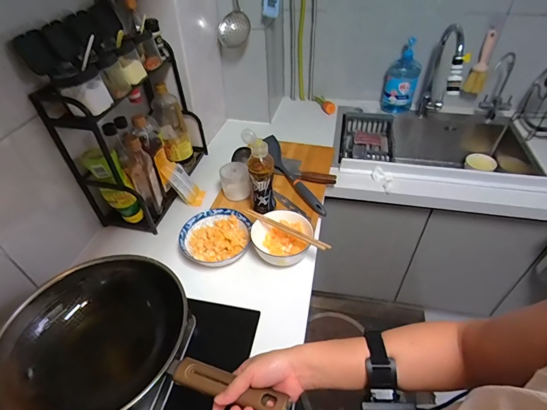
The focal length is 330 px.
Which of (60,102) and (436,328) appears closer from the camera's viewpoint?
(436,328)

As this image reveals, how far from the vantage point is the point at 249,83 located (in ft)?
3.935

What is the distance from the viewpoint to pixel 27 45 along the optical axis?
24.34 inches

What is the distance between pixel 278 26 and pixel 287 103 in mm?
305

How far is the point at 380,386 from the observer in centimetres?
41.3

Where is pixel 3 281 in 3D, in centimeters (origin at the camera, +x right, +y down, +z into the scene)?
(-56.8, 16.1, 69.4)

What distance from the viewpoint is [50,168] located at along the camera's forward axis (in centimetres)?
80.2

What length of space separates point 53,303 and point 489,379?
26.75 inches

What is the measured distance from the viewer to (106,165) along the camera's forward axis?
2.509 ft

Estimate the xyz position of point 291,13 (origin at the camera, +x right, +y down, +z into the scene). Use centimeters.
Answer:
(6.8, -71.0, 122.0)

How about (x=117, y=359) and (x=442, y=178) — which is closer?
(x=117, y=359)

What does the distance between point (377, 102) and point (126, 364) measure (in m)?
1.266

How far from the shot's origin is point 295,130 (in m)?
1.465

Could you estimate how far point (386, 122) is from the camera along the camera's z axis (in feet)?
4.338

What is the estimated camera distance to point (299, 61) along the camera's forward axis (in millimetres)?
1347

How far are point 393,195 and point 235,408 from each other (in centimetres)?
77.0

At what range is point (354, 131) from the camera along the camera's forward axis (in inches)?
53.41

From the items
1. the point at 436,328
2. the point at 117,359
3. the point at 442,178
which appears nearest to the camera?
the point at 436,328

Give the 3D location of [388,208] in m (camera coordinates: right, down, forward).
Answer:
(0.374, 0.012, 1.068)

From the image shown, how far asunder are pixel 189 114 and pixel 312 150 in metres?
0.420

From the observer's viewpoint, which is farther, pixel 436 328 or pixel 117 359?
pixel 117 359

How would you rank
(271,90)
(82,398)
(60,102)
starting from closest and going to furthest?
1. (82,398)
2. (60,102)
3. (271,90)

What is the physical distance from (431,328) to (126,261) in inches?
21.14
